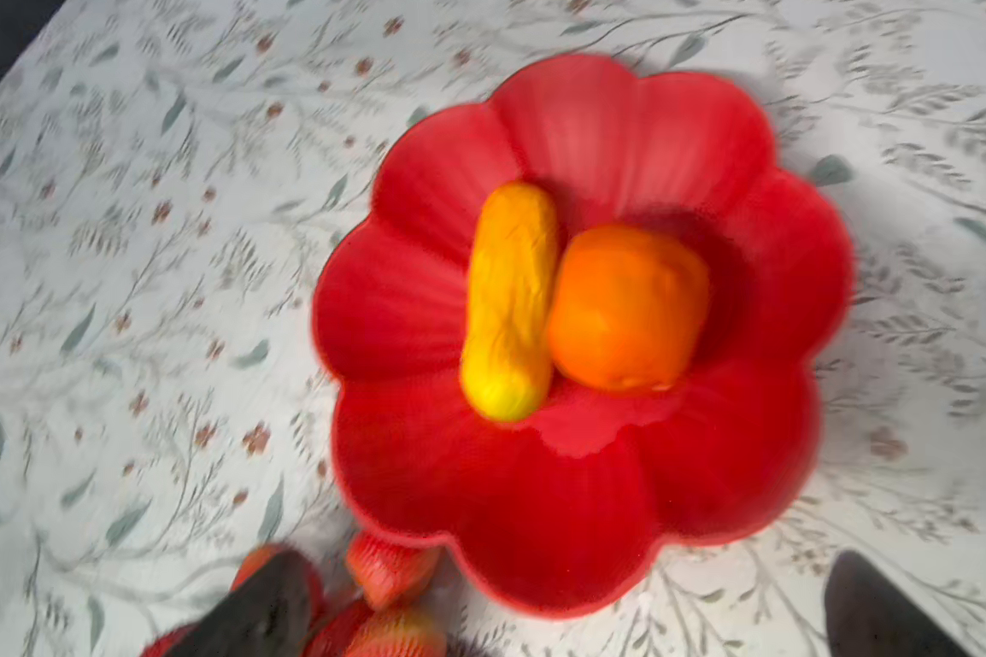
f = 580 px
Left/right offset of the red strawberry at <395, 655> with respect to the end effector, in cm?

Around 6 cm to the left.

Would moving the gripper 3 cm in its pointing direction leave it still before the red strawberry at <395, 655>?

yes

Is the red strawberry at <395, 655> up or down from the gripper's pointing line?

Shift down.

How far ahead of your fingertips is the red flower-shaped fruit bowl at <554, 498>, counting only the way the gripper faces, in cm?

I'd say 12 cm.

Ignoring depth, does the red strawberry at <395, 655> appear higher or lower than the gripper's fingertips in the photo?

In the photo, the red strawberry at <395, 655> appears lower than the gripper's fingertips.

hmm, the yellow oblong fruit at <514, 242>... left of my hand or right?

The answer is left.

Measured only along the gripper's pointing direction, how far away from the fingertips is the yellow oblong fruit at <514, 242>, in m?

Estimated 0.20 m.

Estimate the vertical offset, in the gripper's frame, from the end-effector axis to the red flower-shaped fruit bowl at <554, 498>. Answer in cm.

You'd move 12 cm down.

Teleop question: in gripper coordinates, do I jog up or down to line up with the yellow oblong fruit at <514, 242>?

Move down.

